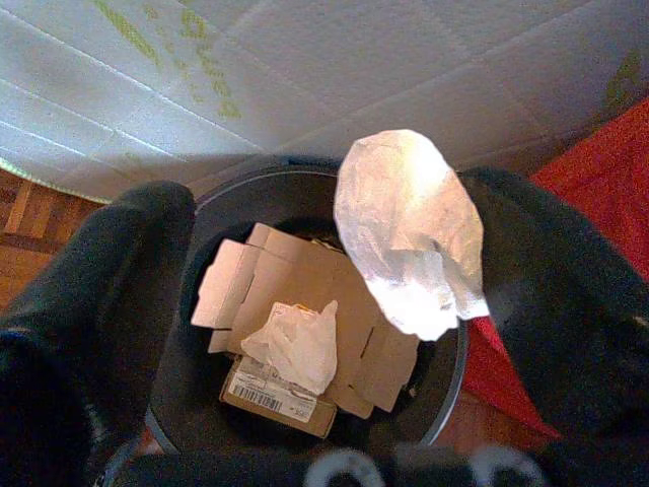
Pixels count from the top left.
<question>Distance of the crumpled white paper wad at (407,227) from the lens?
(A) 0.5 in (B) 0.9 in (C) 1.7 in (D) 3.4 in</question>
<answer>(D) 3.4 in</answer>
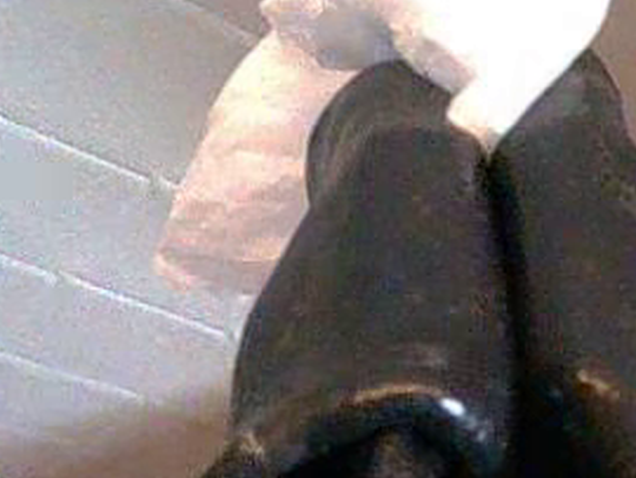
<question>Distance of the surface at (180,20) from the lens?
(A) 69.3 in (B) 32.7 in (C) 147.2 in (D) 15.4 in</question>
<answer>(D) 15.4 in</answer>
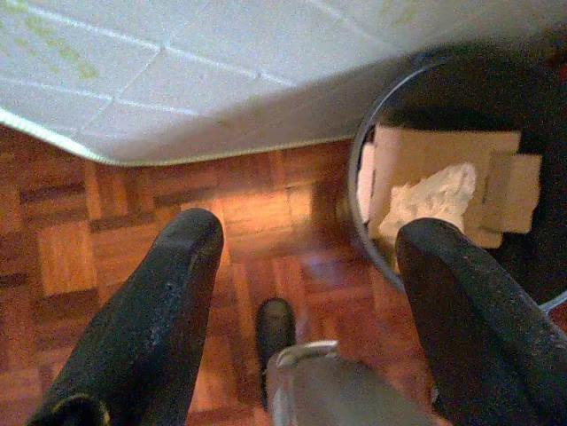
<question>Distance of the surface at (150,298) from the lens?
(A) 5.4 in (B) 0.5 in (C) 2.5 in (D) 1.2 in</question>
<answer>(C) 2.5 in</answer>
